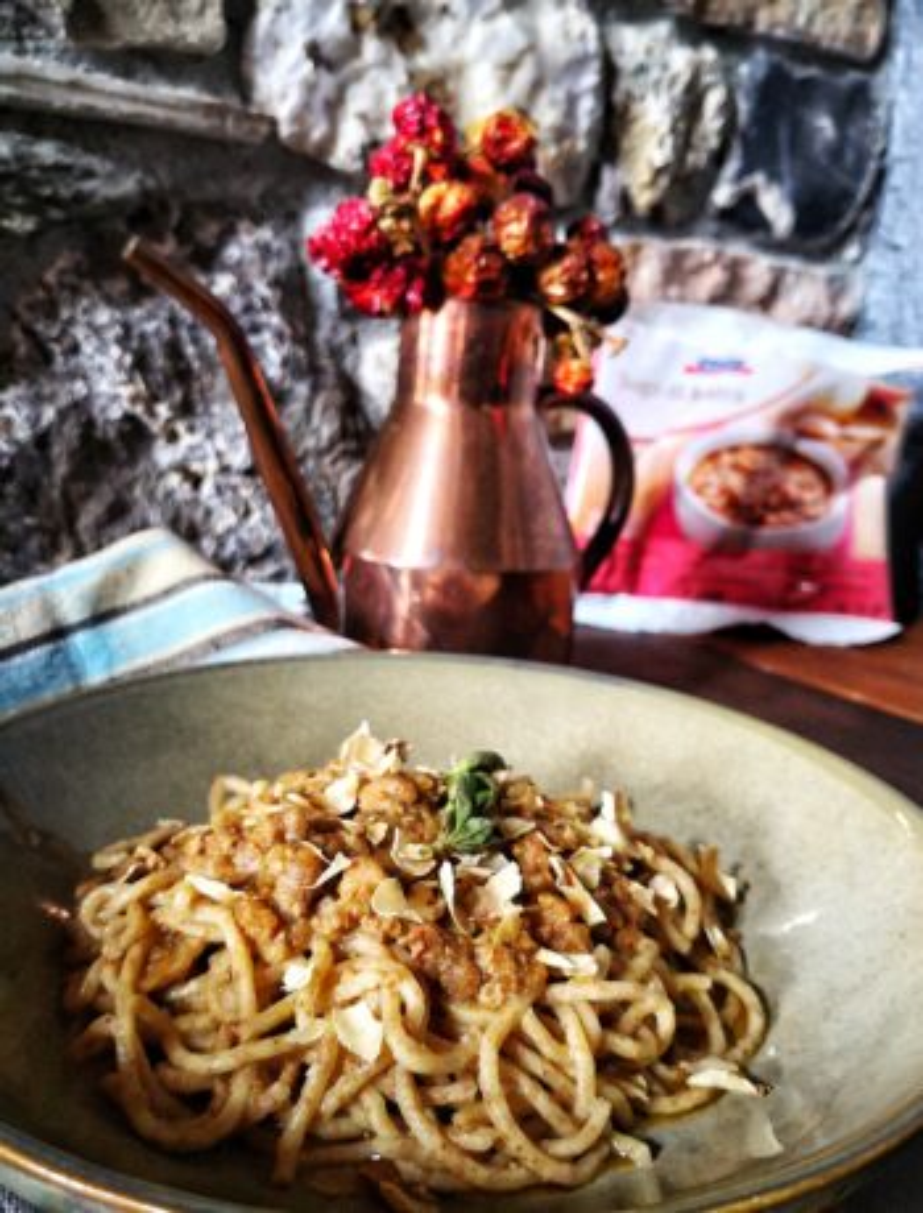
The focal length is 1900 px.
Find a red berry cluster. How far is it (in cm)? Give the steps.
Location: (473, 233)
Endpoints: (370, 183), (623, 307)
Size in the image = √((623 - 370)² + (307 - 183)²) = 282 px
Actual size ≈ 11.1 cm
Depth = focal length · actual size / size in the image = 1900 · 11.1 / 282 = 74.8 cm
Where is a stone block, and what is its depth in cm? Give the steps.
Location: (742, 280)
Endpoints: (628, 262), (858, 301)
Size in the image = √((858 - 628)² + (301 - 262)²) = 233 px
Actual size ≈ 13.0 cm
Depth = focal length · actual size / size in the image = 1900 · 13.0 / 233 = 106.0 cm
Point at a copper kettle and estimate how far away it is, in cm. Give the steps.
Location: (436, 486)
Endpoints: (135, 238), (568, 607)
Size in the image = √((568 - 135)² + (607 - 238)²) = 569 px
Actual size ≈ 22.8 cm
Depth = focal length · actual size / size in the image = 1900 · 22.8 / 569 = 76.1 cm
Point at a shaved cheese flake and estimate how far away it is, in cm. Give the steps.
Location: (723, 1079)
Endpoints: (694, 1071), (768, 1090)
Size in the image = √((768 - 694)² + (1090 - 1071)²) = 76 px
Actual size ≈ 2.3 cm
Depth = focal length · actual size / size in the image = 1900 · 2.3 / 76 = 57.5 cm
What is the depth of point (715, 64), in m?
1.016
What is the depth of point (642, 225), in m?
1.034
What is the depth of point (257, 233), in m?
0.909
